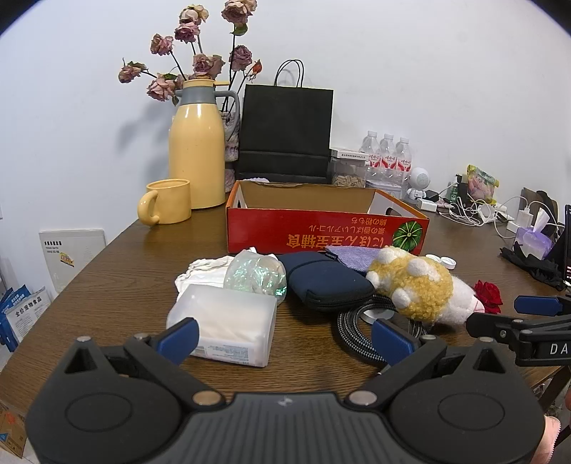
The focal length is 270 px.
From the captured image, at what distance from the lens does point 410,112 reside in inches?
30.32

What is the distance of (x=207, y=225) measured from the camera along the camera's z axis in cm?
50.2

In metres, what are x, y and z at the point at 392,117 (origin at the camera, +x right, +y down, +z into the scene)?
(0.370, -0.486, 0.779)

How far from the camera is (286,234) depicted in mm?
383

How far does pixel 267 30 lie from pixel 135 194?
0.725 metres

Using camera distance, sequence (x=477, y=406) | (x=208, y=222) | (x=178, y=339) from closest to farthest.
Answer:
(x=477, y=406) < (x=178, y=339) < (x=208, y=222)

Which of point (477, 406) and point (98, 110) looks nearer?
point (477, 406)

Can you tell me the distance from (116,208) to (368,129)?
0.943 meters

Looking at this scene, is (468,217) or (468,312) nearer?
(468,312)

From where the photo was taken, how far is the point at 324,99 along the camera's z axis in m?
0.642

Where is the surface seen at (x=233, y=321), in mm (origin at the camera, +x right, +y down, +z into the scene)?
(-42, 51, 204)

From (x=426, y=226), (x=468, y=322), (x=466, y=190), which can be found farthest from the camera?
(x=466, y=190)

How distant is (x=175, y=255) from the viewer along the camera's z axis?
37.8cm

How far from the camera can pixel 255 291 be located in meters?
0.244

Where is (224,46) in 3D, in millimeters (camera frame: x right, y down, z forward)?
(-199, -676, 635)

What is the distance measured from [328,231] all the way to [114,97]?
2.911 feet

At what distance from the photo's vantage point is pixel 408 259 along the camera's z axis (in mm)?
245

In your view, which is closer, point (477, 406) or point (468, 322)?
point (477, 406)

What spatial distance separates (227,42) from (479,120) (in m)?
1.013

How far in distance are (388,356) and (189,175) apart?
1.837ft

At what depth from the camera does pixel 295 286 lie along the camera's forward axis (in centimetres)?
26.1

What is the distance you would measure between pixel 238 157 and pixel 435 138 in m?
0.724

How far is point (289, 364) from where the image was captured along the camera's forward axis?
21.3 cm
